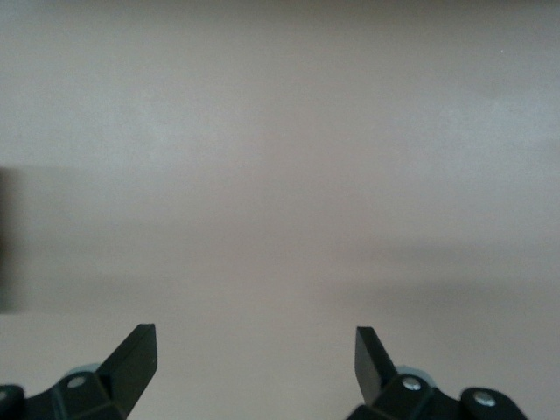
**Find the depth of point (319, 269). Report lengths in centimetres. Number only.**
56.0

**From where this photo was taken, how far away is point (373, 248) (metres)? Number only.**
0.554

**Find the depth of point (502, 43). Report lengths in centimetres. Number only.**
51.6

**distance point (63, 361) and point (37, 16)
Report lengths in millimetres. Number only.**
574

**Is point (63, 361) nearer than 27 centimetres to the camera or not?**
no

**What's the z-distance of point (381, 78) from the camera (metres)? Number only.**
0.526

